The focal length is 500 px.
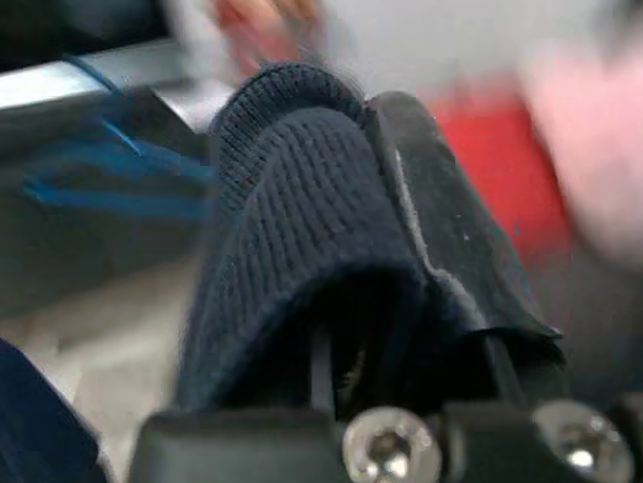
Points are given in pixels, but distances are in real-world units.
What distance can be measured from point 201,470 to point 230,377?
2.6 centimetres

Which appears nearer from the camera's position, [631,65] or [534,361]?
[534,361]

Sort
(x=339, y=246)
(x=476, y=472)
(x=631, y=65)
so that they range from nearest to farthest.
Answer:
(x=476, y=472)
(x=339, y=246)
(x=631, y=65)

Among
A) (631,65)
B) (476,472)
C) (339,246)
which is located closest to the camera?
(476,472)

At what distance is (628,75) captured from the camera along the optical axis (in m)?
0.786

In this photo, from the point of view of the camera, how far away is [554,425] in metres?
0.065

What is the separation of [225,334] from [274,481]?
32mm

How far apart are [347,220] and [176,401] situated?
4.7 cm

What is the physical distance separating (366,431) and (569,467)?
0.086 feet

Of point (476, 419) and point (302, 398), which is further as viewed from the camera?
point (302, 398)

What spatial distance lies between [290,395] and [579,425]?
4.8cm

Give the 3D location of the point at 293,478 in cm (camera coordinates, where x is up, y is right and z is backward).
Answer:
(-3.0, -0.3, -6.4)

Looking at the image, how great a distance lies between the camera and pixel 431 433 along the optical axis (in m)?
0.066

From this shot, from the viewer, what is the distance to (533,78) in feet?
2.718

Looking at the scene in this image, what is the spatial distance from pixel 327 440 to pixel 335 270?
2.9 cm

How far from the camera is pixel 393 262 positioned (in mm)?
88

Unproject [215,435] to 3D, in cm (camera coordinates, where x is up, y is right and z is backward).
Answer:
(-2.5, -1.4, -6.6)

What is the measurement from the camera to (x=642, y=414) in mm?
65

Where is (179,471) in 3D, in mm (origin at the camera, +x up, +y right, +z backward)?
(-29, -18, -64)

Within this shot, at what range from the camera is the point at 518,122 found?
835mm

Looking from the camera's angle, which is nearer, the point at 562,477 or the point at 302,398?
the point at 562,477

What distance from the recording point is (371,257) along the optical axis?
0.285 feet

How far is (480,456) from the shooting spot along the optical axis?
2.51 inches
